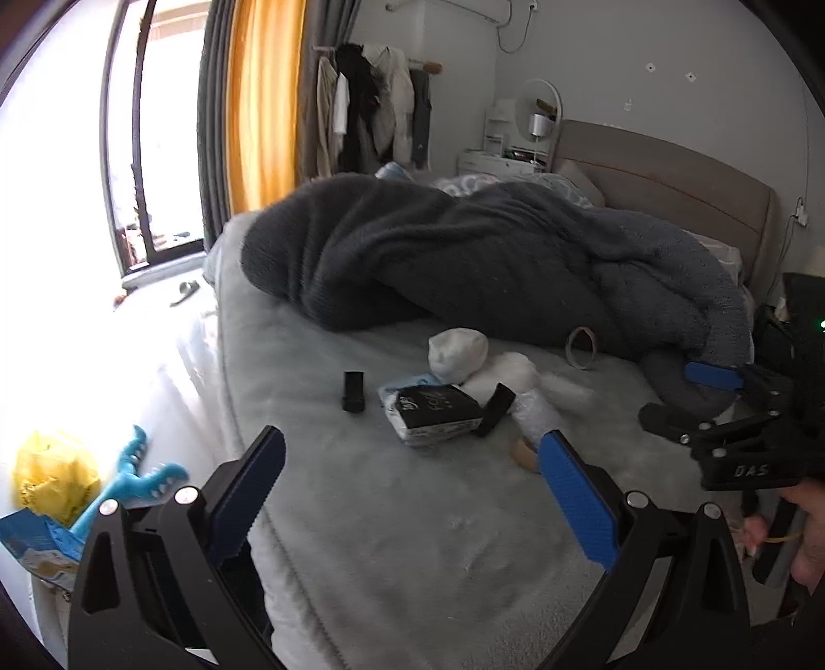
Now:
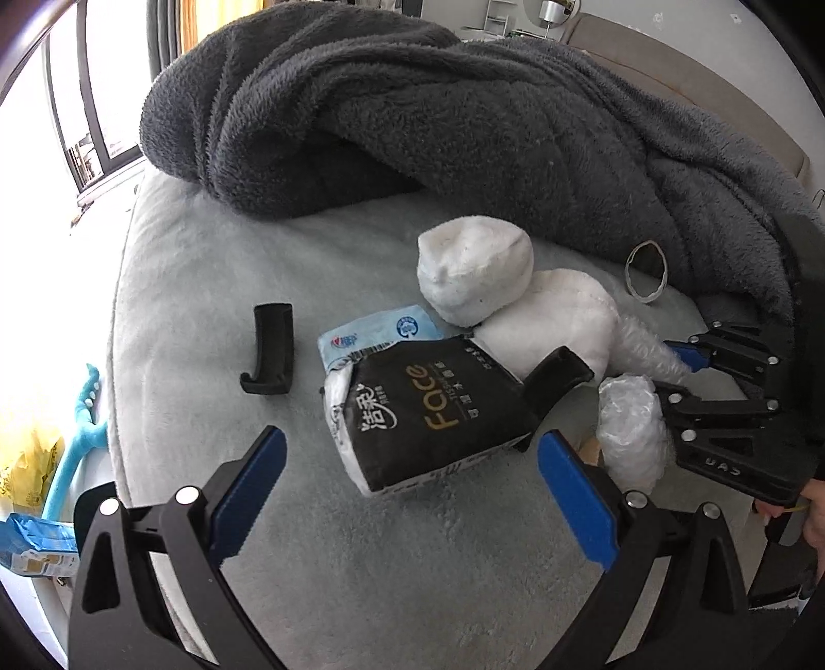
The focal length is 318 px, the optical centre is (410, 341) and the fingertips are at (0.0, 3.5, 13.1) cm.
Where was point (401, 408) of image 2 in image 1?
[420, 403]
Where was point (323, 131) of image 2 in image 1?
[375, 280]
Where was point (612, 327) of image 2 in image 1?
[532, 377]
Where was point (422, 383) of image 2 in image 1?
[429, 397]
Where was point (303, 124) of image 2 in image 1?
[365, 276]
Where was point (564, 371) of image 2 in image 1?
[501, 395]
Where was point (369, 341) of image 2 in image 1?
[404, 386]
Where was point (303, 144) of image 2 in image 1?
[364, 287]
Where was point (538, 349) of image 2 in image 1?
[490, 390]
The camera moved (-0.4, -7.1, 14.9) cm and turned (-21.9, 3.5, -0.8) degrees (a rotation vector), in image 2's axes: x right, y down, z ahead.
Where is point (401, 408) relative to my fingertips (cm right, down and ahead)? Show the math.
In image 1: (420, 403)
Lens distortion: small
With the camera's turn undone = (420, 403) rotated by (21.9, -3.5, 0.8) degrees = (400, 280)
Shift in y = 280 − 408 = -128 px
Pixels from centre = 280 − 341 = -61 px
Depth = (focal length × move down − pixels from centre × move ahead) ÷ shift = (318 × (-7.1) − (-61) × 14.9) ÷ (-128) = (-2257.8 − (-908.9)) ÷ (-128) = -1348.9 ÷ (-128) = 10.5 cm
Right of the camera = (x − centre x) × depth ÷ focal length = (401 − 410) × 10.5 ÷ 318 = -0.3 cm
Down from the camera = (y − centre y) × depth ÷ focal length = (408 − 341) × 10.5 ÷ 318 = 2.2 cm
Offset = (right, down, depth) − fingertips = (-0.3, 2.2, 10.5) − (0.0, 3.5, 13.1) = (-0.3, -1.3, -2.6) cm
Would closing now pinch that exact spot? no
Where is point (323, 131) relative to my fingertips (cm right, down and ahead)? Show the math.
In image 1: (375, 280)
Lens distortion: too large to triangulate
Depth ≈ 17.2 cm
Right of the camera ≈ -5.8 cm
Down from the camera ≈ -14.1 cm
Offset = (right, down, depth) − fingertips = (-5.8, -14.1, 17.2) − (0.0, 3.5, 13.1) = (-5.8, -17.6, 4.1) cm
Would closing now pinch that exact spot? no
